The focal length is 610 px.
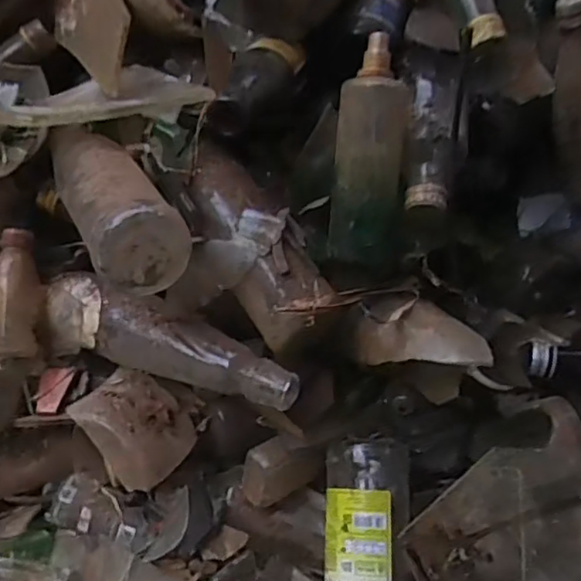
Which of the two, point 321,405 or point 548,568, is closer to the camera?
point 548,568

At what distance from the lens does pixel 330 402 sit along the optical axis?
1.549ft

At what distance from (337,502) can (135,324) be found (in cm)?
19.3

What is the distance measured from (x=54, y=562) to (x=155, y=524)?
0.273 feet

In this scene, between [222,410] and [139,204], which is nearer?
[139,204]

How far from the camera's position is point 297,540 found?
1.575 feet

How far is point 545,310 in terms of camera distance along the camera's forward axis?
0.51 metres

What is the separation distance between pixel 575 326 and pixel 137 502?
15.02 inches

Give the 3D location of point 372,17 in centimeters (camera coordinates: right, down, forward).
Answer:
(5.9, -19.5, 43.3)

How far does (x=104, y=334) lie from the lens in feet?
1.50

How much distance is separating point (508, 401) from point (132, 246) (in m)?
0.31

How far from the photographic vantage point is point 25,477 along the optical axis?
479 mm

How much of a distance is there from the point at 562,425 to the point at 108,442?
0.34 meters

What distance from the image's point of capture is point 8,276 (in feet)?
1.54

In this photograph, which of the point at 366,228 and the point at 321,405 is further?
the point at 321,405

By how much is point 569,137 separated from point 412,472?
26.5cm

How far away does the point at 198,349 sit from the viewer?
430 mm

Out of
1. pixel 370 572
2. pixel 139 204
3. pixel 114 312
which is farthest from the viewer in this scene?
pixel 114 312

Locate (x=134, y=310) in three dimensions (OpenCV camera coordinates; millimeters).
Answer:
(-117, 15, 457)

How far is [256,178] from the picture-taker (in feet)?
1.47

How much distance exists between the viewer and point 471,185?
1.557ft

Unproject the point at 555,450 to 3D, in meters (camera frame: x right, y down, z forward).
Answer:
(0.187, 0.113, 0.430)

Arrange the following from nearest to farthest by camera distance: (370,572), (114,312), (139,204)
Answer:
(139,204), (370,572), (114,312)
